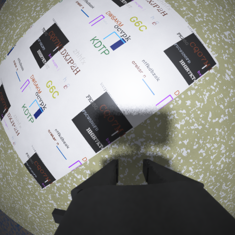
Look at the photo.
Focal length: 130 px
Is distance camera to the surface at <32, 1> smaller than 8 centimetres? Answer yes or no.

no

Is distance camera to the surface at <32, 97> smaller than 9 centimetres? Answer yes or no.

no

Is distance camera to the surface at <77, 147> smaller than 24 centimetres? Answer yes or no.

yes

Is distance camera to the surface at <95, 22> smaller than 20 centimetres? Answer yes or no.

yes

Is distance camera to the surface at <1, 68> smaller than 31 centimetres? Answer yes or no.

yes

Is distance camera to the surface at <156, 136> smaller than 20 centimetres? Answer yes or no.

yes

